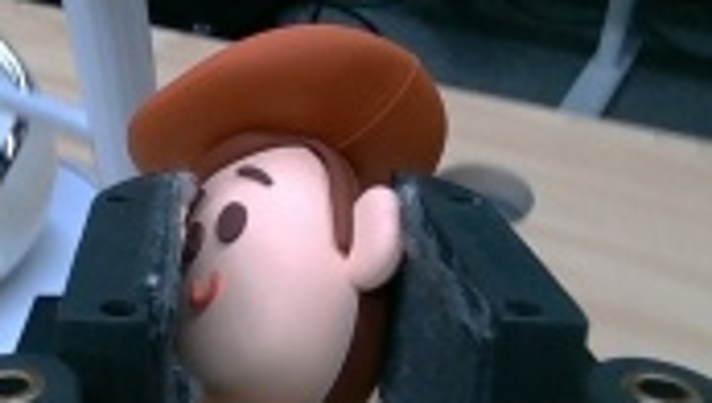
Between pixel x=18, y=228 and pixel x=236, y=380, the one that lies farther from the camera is pixel x=18, y=228.
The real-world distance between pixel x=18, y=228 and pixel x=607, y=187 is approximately 269 millimeters.
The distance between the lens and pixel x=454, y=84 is 1703 millimeters.
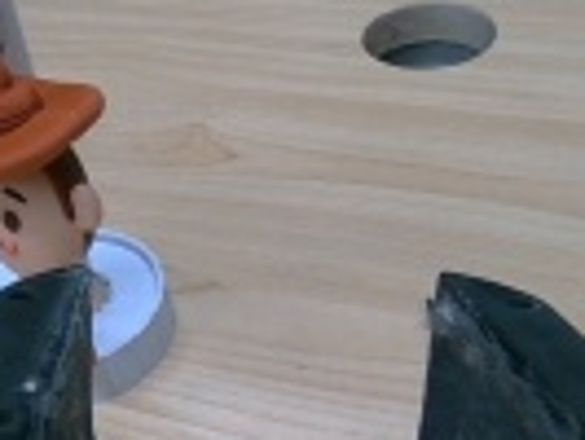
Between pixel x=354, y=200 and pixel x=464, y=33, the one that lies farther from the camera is pixel x=464, y=33.
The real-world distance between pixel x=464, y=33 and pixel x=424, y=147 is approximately 84 millimeters.
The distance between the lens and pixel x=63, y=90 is 194 millimeters.
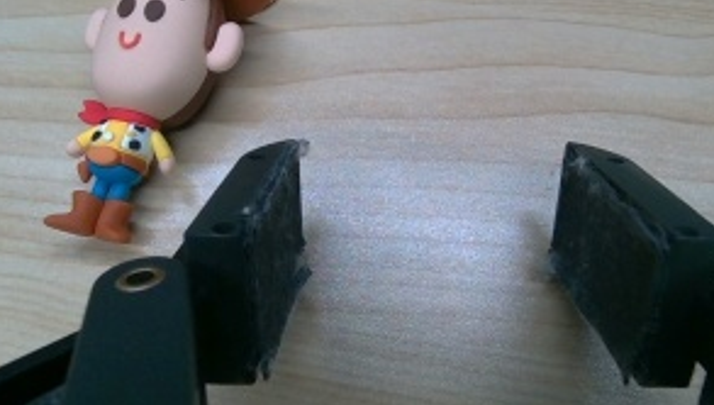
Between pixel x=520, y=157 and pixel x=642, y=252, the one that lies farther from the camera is pixel x=520, y=157.
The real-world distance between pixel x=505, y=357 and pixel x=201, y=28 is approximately 92 millimeters.
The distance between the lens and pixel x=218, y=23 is 118 millimeters.
